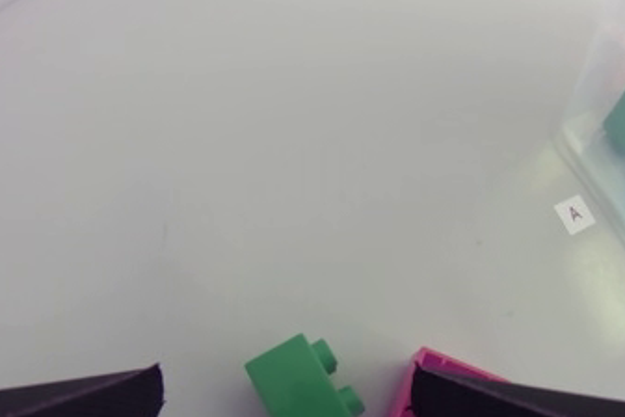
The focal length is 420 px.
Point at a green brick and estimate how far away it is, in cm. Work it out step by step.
Pixel: (304, 397)
Opposite edges: (270, 414), (331, 379)
Span in the image = √((331 - 270)² + (414 - 379)²) = 70 px
Actual span ≈ 2.0 cm
Depth = focal length · actual span / span in the image = 420 · 2.0 / 70 = 12.0 cm
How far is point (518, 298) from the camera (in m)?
0.143
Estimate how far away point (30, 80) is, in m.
0.218
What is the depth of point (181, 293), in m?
0.158
